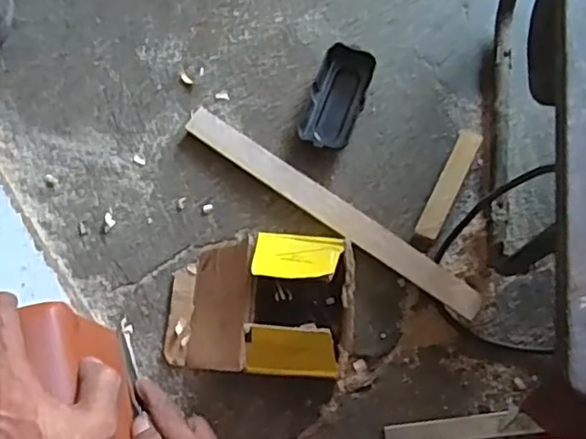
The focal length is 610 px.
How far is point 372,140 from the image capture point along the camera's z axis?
593 millimetres

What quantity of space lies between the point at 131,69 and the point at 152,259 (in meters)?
0.207

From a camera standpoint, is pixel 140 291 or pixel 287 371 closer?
pixel 287 371

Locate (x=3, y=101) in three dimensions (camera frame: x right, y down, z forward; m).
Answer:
(-0.302, -0.123, 0.643)

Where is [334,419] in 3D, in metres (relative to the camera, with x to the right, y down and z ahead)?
(0.036, 0.175, 0.532)

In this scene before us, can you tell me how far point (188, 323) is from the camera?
21.90 inches

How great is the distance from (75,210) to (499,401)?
0.434 m

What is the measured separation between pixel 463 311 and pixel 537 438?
120mm

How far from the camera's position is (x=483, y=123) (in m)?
0.591

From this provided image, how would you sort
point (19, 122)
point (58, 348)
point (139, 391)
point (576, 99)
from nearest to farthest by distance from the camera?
point (576, 99) < point (58, 348) < point (139, 391) < point (19, 122)

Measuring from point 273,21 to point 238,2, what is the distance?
0.046 meters

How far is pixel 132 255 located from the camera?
1.919ft

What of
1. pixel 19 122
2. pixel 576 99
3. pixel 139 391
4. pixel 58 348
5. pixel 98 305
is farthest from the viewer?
pixel 19 122

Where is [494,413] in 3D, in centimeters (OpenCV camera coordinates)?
(17.1, 16.5, 51.1)

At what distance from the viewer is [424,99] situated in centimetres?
60.6

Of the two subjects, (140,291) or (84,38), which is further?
(84,38)

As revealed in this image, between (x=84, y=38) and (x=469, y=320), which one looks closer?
(x=469, y=320)

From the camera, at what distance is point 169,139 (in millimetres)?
613

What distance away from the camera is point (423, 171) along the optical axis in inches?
22.81

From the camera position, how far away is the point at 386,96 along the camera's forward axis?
0.607 metres

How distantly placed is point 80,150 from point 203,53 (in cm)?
16.0

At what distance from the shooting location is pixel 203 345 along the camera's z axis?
540 millimetres

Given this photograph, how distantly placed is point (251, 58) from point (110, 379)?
37.2 centimetres
